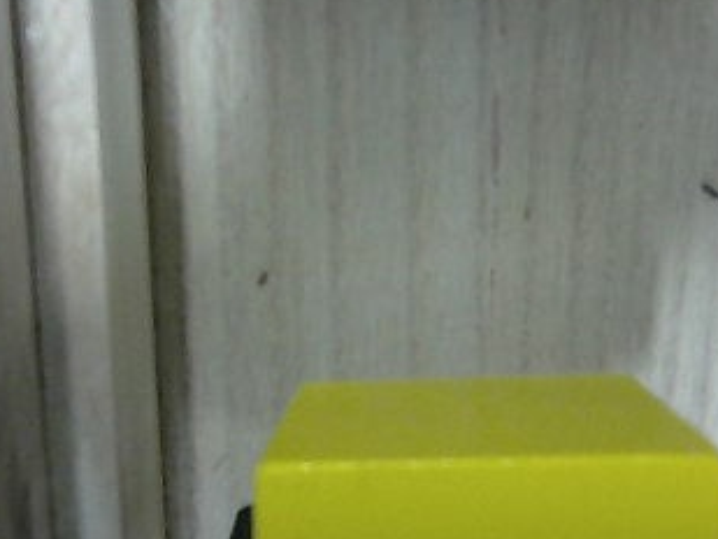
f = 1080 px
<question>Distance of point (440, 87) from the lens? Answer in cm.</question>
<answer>16.9 centimeters</answer>
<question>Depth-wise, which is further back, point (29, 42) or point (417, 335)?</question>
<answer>Point (417, 335)</answer>
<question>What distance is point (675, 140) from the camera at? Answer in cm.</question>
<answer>17.5 centimeters</answer>
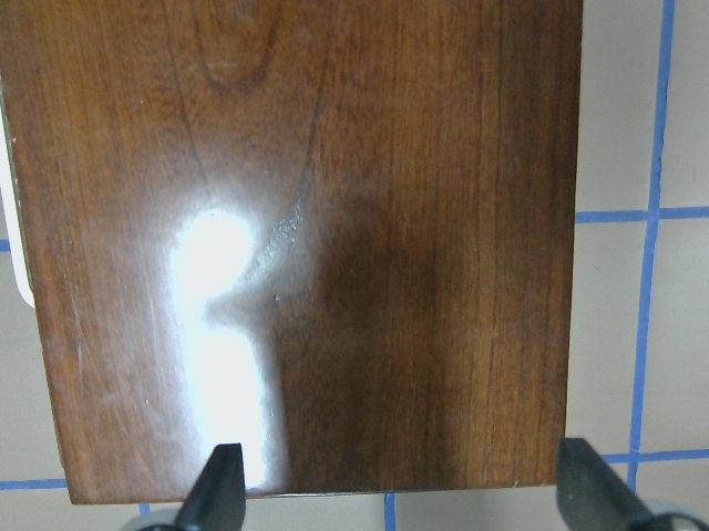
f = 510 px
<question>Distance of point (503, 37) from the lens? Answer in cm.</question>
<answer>22.5 centimeters</answer>
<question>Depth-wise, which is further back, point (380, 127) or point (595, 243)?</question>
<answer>Point (595, 243)</answer>
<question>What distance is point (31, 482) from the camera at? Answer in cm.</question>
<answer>49.8 centimeters</answer>
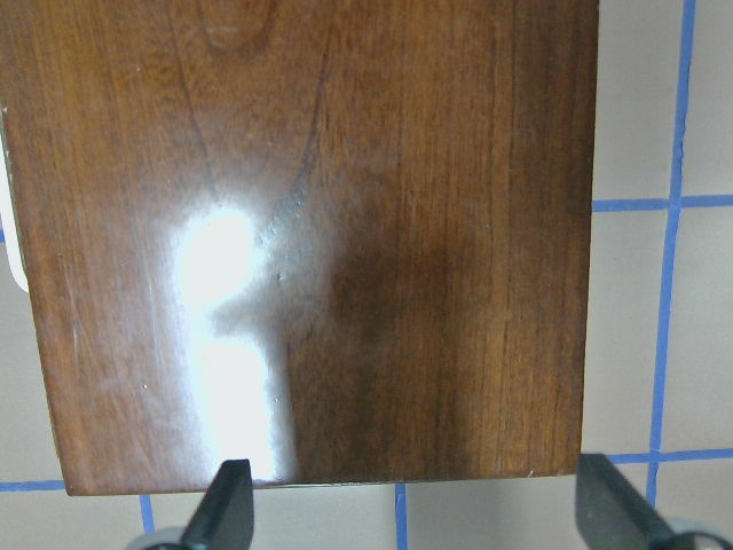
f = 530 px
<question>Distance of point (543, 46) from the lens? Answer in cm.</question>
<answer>22.5 centimeters</answer>
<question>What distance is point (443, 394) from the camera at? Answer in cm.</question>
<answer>25.7 centimeters</answer>
